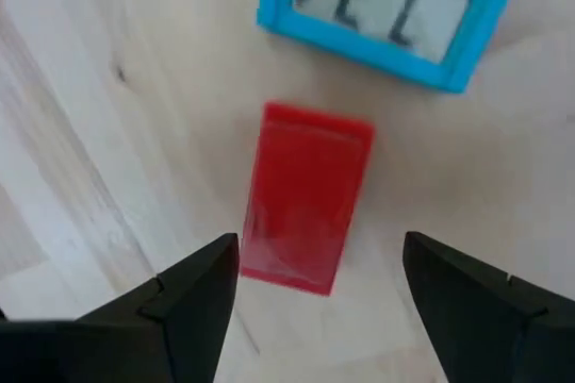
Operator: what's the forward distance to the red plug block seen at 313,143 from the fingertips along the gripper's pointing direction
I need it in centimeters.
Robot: 0.7 cm
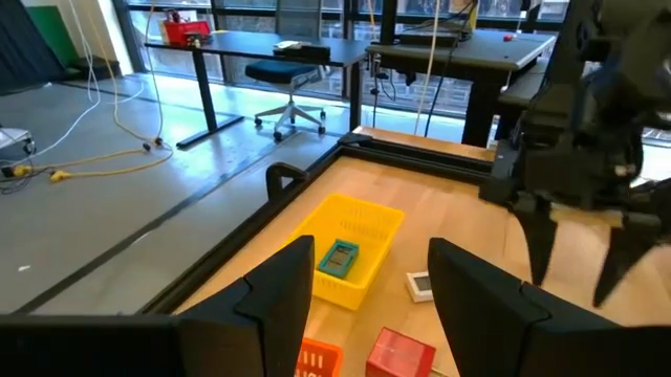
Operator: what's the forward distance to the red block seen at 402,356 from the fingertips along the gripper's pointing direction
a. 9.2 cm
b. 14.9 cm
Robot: b.
